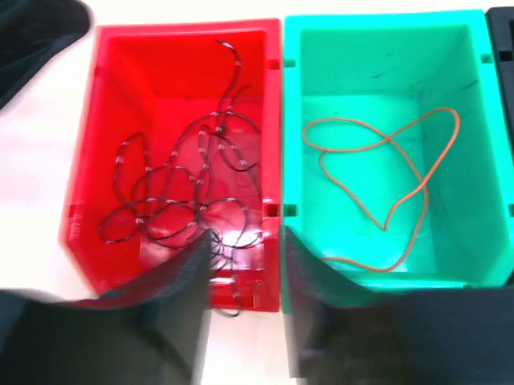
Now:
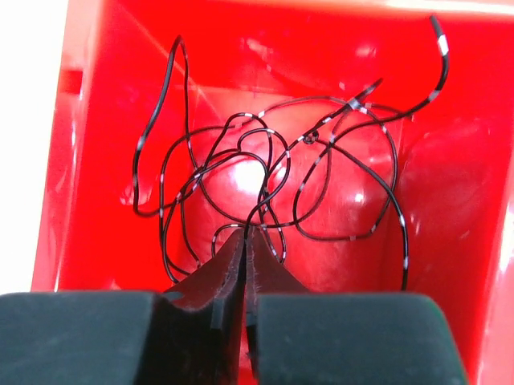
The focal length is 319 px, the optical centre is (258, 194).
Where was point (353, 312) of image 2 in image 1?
on the gripper
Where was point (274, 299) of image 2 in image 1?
on the gripper
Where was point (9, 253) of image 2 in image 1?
[44, 196]
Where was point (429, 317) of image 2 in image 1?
on the gripper
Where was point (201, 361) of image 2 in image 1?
on the gripper
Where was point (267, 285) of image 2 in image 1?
on the gripper
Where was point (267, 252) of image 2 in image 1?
on the gripper
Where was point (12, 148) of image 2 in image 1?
[51, 135]
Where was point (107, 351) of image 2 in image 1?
on the gripper
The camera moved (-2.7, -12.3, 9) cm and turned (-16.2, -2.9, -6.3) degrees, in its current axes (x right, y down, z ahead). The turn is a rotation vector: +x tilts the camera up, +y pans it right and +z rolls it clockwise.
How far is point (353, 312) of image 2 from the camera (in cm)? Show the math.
Match in image 1: it moves with the camera, so can't triangulate
Depth ≈ 3.2 cm
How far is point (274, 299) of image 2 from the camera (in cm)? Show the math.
Match in image 1: it moves with the camera, so can't triangulate
Depth ≈ 3.3 cm
